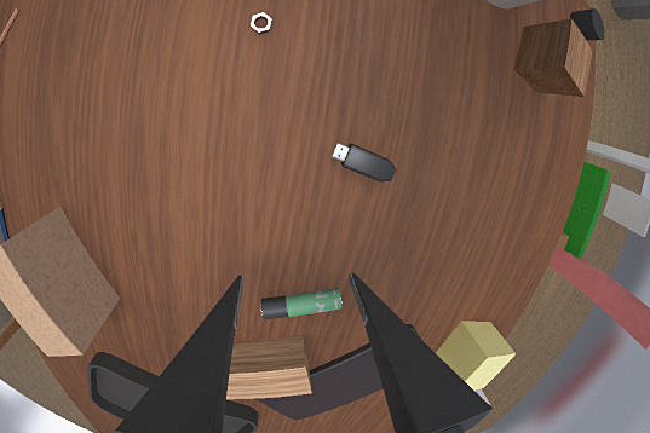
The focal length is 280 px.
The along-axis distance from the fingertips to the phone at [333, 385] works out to 7 millimeters.
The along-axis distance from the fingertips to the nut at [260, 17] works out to 21 millimeters.
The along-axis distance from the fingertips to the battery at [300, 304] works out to 6 millimeters.
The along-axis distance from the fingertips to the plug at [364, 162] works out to 15 millimeters.
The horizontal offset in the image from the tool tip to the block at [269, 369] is 17 millimeters left.
